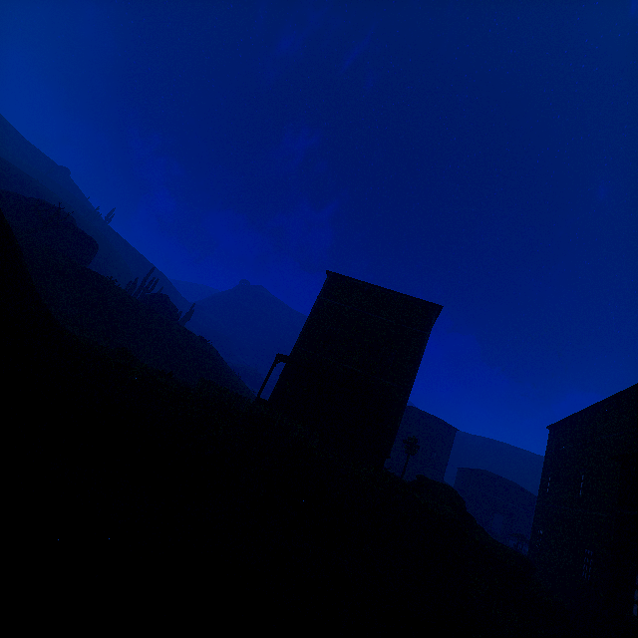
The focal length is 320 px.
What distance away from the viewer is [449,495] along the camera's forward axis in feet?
58.2

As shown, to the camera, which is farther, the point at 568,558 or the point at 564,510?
the point at 564,510

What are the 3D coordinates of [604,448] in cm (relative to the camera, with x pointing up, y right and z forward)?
(-702, 1553, 1734)

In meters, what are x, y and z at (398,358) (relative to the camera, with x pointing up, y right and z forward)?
(-2.53, 5.10, 20.53)

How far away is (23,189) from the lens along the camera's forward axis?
156ft

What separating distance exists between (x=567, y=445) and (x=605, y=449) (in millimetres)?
5836

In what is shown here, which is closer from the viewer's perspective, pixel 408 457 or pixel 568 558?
pixel 568 558

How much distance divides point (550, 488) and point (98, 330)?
35885 millimetres

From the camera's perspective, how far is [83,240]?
3572cm

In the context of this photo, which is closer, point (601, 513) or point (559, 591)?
point (601, 513)

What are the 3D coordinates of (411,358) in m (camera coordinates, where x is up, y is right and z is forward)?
(-2.52, 5.90, 20.42)

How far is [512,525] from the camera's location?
3972 cm

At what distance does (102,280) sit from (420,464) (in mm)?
42834

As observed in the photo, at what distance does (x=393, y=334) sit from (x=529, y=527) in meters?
39.2

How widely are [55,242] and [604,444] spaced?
156 feet

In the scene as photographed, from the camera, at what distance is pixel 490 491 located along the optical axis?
141ft

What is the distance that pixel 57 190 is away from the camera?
6806cm

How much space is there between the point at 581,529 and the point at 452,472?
6945 cm

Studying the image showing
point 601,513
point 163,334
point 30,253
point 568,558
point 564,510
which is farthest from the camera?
point 163,334

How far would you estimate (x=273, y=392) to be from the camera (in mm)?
20719

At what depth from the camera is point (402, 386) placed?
65.1 feet

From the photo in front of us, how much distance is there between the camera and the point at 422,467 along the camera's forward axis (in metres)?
42.8

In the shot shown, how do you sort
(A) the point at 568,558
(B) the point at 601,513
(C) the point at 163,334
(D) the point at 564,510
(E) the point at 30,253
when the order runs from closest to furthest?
1. (B) the point at 601,513
2. (A) the point at 568,558
3. (D) the point at 564,510
4. (E) the point at 30,253
5. (C) the point at 163,334
